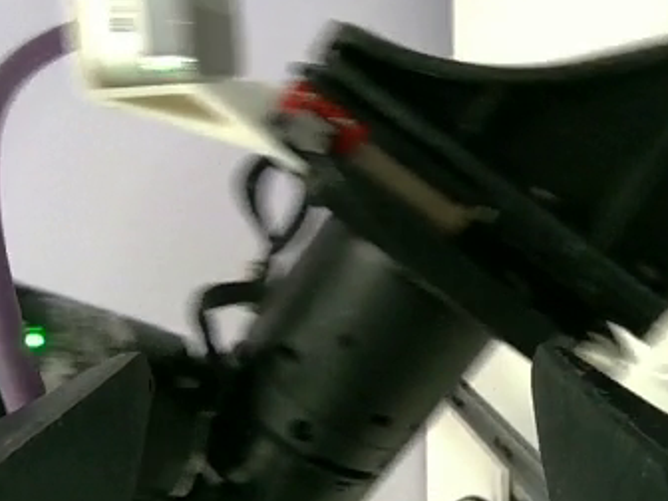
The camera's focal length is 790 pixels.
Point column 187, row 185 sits 25.5 in from the camera.
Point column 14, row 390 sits 6.2 in from the camera.
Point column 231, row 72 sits 7.7 in from the camera.
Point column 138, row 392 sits 5.6 in from the camera.
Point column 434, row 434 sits 28.0 in from the camera.
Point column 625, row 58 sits 6.8 in from the camera.
